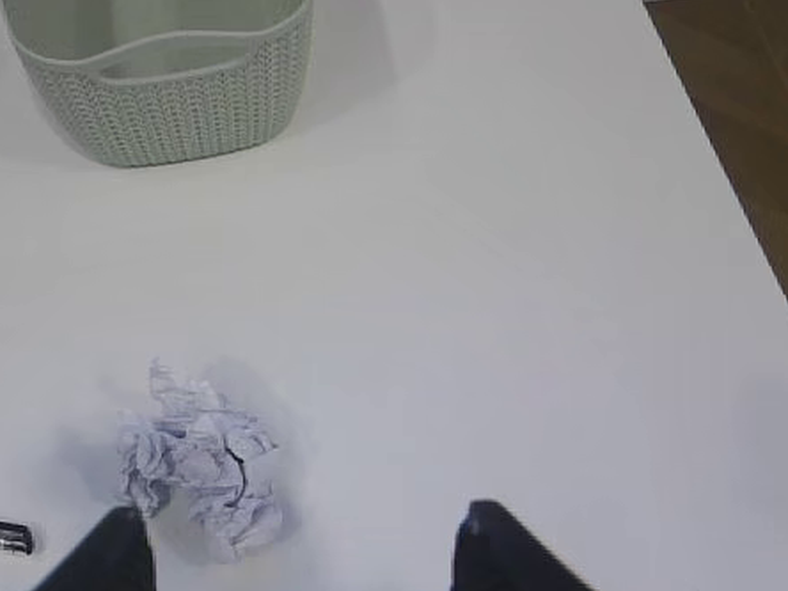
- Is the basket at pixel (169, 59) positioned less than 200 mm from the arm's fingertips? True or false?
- False.
